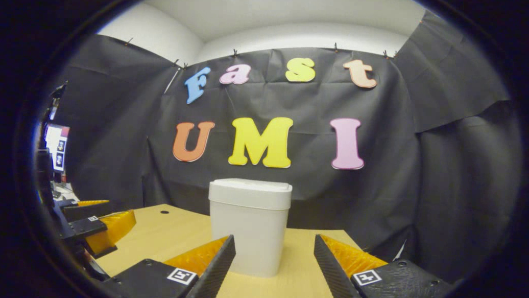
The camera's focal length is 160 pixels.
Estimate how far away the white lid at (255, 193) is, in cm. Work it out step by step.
Actual span ≈ 18.7 cm
Opposite edges: (209, 189), (291, 197)
Span in the image = √((291 − 209)² + (197 − 189)²) = 82 px
Depth = focal length × actual span / span in the image = 160 × 18.7 / 82 = 36.5 cm
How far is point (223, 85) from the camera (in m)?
0.942
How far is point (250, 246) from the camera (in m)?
0.339
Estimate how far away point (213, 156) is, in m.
0.903
